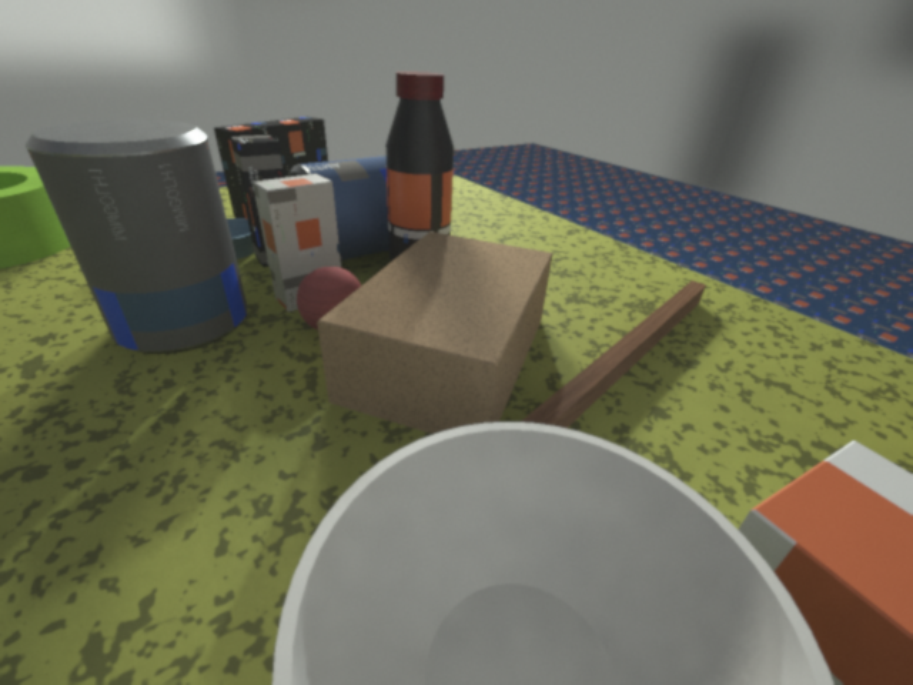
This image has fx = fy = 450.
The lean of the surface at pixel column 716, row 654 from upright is 33°.
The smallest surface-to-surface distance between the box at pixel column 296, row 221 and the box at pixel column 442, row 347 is 5.4 cm.
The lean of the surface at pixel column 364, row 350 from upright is 0°.
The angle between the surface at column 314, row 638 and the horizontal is 74°.
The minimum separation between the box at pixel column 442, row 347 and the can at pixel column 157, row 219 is 8.5 cm.
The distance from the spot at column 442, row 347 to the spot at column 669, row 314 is 17.4 cm.
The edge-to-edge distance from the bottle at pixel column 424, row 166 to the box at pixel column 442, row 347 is 1.3 cm.
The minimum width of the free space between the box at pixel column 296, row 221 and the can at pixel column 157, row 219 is 1.9 cm.
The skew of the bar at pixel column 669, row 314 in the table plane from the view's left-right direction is 47°.
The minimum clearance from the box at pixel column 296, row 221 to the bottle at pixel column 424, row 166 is 4.2 cm.
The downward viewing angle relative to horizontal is 34°.
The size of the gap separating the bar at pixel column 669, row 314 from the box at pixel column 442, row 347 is 0.8 cm.
